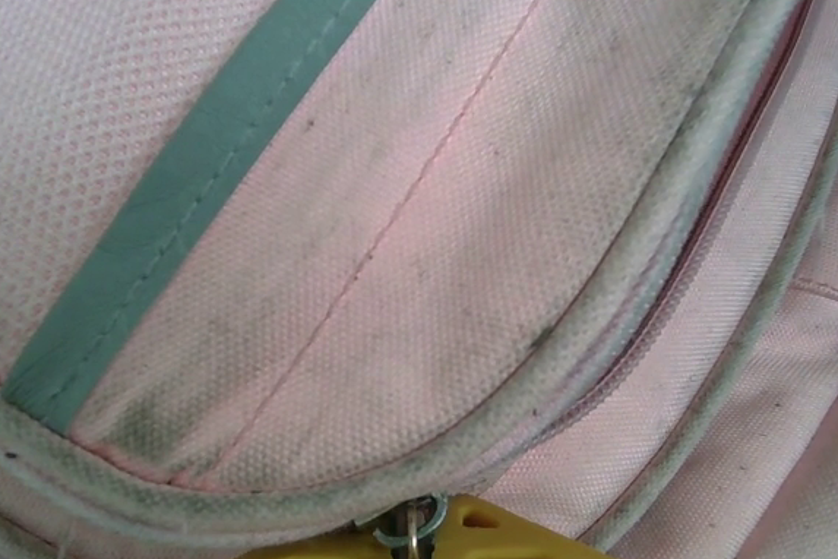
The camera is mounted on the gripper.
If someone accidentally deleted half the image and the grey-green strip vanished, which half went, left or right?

Left

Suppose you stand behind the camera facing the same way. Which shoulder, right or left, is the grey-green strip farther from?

Right

